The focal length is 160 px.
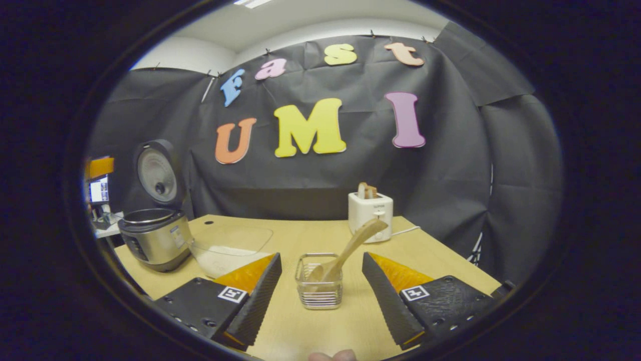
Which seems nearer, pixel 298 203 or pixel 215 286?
pixel 215 286

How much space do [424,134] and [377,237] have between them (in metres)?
0.538

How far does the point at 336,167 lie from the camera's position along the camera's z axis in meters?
0.712

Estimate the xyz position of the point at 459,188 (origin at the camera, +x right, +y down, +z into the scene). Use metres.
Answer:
(0.668, -0.038, 0.565)

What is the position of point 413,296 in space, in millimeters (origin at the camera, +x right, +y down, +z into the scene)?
(51, 61, 61)

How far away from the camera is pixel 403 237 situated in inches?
20.52

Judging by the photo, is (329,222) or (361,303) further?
(329,222)

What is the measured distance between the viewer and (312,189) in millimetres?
757

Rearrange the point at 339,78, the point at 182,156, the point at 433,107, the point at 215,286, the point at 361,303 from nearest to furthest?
the point at 215,286, the point at 361,303, the point at 433,107, the point at 339,78, the point at 182,156

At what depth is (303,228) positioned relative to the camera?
706 mm

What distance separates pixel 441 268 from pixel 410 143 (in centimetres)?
55.9

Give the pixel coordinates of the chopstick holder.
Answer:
(319, 282)

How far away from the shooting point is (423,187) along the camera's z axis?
631 millimetres

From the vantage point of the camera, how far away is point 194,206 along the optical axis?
0.981 m

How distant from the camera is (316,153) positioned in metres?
0.733

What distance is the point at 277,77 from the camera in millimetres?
750

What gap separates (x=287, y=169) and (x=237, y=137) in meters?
0.437

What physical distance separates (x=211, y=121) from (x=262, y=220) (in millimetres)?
910
